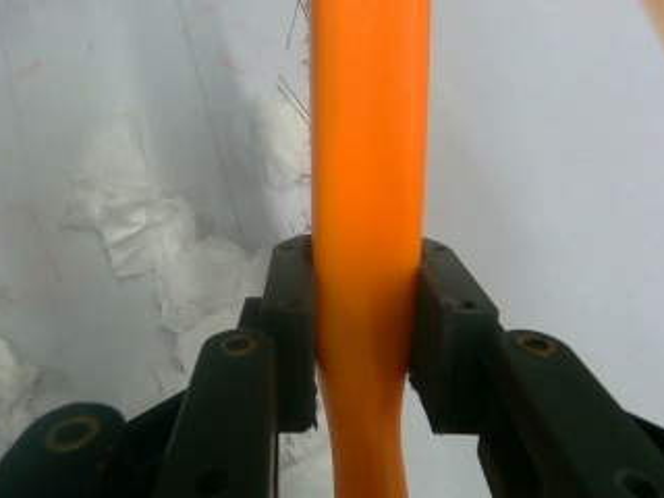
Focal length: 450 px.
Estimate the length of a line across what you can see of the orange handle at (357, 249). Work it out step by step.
Actual span ~ 2.1 cm
Opposite edges: (314, 249), (420, 249)
Apparent span = 420 - 314 = 106 px
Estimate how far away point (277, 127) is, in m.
0.241
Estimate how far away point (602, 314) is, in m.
0.245
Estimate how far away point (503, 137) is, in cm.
26.0
